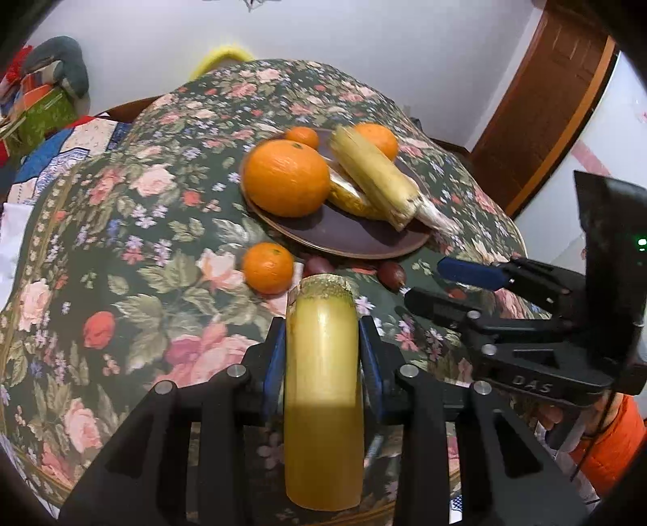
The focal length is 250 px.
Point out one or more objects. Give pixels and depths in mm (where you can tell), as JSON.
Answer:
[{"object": "dark brown plate", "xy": [348, 234], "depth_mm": 203}, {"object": "wooden door", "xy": [546, 100]}]

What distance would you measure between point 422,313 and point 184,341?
14.3 centimetres

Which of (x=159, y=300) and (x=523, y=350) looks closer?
(x=523, y=350)

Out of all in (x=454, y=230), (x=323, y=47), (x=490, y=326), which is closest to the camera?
(x=490, y=326)

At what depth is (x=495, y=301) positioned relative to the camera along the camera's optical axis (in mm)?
193

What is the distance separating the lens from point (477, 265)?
160 mm

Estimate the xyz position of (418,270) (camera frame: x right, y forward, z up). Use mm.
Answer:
(77, 195, -8)

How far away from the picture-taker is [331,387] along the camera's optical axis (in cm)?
8.6

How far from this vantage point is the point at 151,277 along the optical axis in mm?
133

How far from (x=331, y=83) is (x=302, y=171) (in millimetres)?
518

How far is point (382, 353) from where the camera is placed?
0.087 metres

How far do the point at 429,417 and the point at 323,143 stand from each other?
28.3 centimetres

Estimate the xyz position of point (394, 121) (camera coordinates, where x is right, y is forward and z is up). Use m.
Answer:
(0.155, 0.476, 0.310)

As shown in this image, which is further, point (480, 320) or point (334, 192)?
point (334, 192)

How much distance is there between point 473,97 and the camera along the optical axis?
1475 millimetres

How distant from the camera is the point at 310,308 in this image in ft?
0.349

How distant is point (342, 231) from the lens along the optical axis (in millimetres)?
205

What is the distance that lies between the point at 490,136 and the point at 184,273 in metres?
2.438
